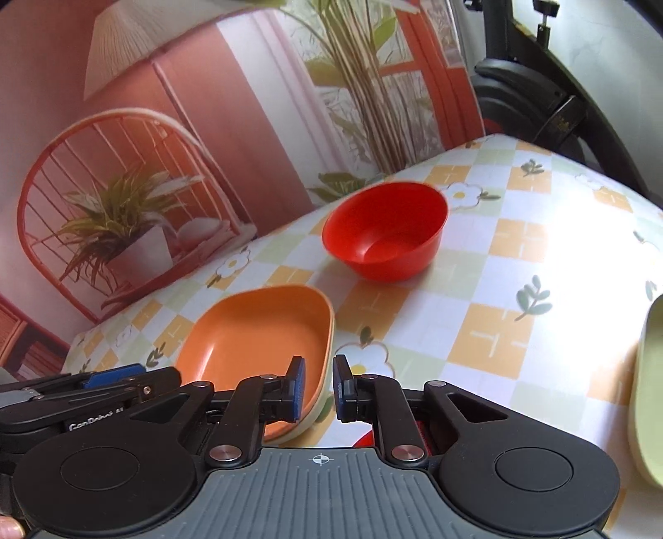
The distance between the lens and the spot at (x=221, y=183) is 50 cm.
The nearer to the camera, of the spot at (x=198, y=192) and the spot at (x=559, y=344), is the spot at (x=559, y=344).
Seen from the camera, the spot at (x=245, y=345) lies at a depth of 28 cm.
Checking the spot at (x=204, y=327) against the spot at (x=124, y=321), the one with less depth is the spot at (x=204, y=327).
